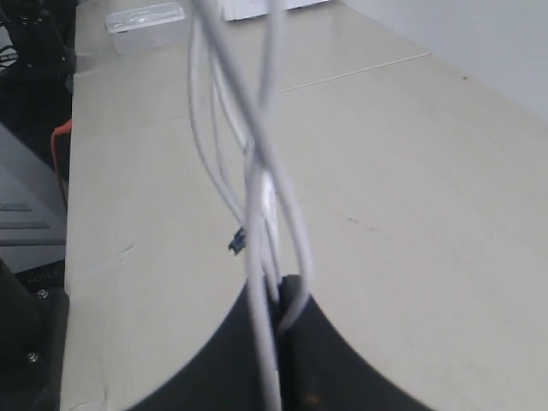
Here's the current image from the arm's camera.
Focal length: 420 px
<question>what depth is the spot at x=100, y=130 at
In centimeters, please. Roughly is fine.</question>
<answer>75 cm.</answer>
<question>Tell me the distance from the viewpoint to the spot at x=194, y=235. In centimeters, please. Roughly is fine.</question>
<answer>Roughly 53 cm.</answer>
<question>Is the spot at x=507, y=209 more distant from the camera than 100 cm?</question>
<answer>no</answer>
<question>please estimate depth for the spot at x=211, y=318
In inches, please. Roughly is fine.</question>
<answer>The spot at x=211, y=318 sits about 17 in away.</answer>
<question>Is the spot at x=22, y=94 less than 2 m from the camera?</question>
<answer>yes</answer>
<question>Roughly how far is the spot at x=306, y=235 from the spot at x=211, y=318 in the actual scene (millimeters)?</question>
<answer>Best guess: 143 mm.</answer>
